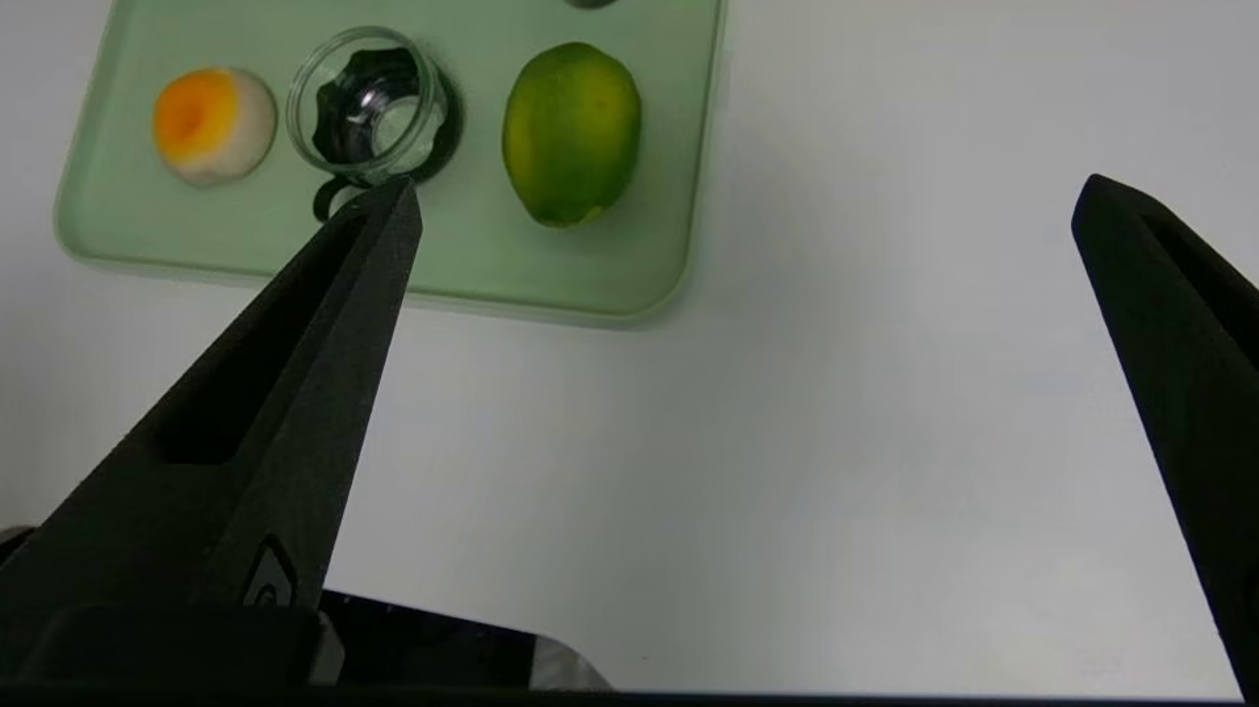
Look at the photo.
the green fruit width (real) (meters): 0.060
measured depth of the green fruit (meters): 0.364
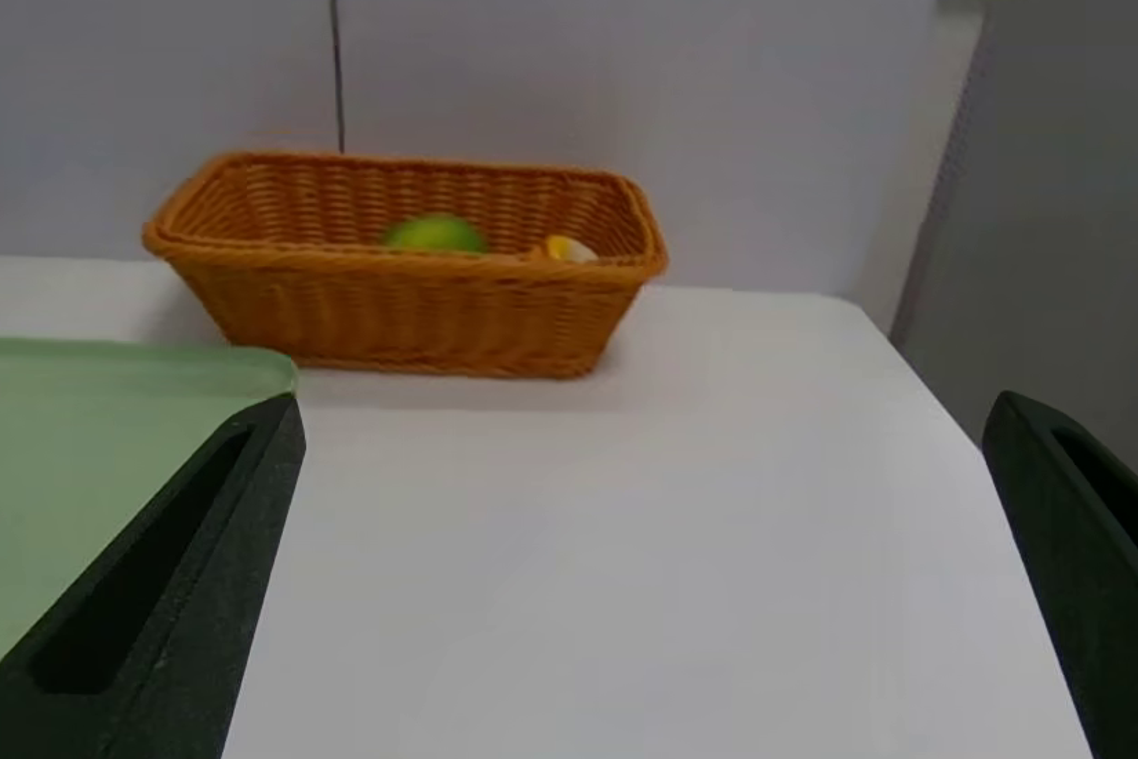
measured depth of the brown basket at pixel (528, 304) (meters): 0.502
